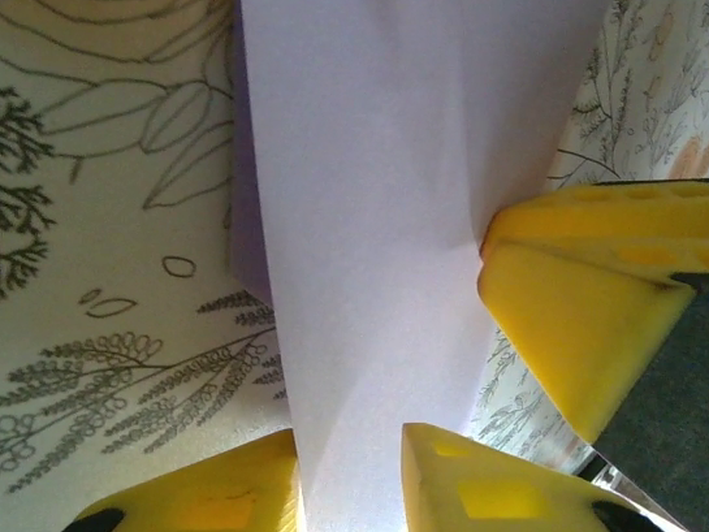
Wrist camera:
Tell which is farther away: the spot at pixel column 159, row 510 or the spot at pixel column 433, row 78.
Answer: the spot at pixel column 433, row 78
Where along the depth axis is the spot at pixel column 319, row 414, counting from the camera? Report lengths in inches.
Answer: 4.3 inches
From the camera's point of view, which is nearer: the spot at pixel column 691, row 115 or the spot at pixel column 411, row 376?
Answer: the spot at pixel column 411, row 376
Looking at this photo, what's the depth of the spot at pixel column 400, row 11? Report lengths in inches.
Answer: 3.1 inches
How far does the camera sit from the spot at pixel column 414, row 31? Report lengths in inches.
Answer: 3.2 inches
